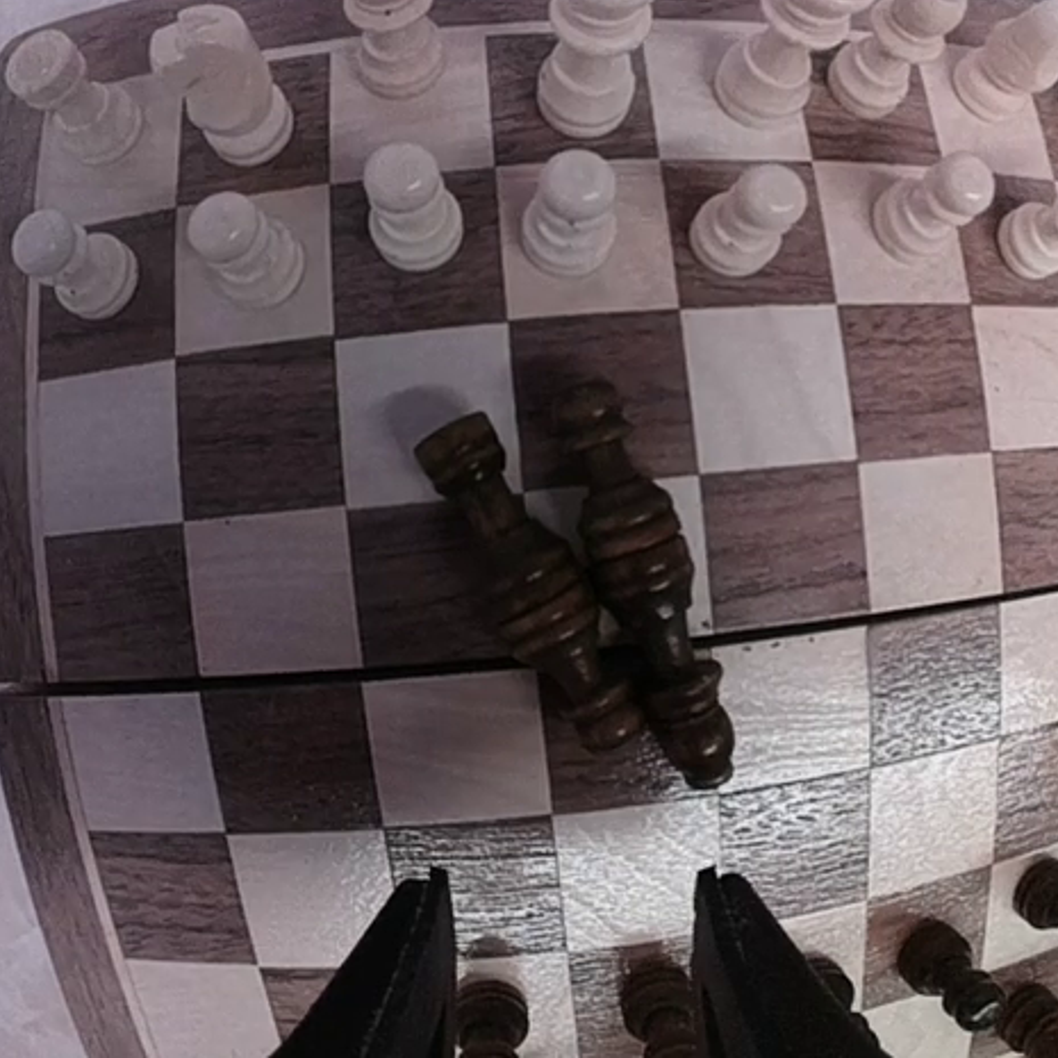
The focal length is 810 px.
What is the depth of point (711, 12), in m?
0.141
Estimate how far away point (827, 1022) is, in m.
0.060
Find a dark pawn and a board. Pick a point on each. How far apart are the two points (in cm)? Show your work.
Dark pawn: pixel (547, 608), depth ≈ 12.2 cm
Board: pixel (881, 437), depth ≈ 14.2 cm
Difference in the image plane ≈ 6.8 cm
Depth difference = 14.2 − 12.2 = 2.0 cm
Straight-line distance = √(difference in the image plane² + depth difference²) = √(6.8² + 2.0²) = 7.1 cm
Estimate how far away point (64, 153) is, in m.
0.131
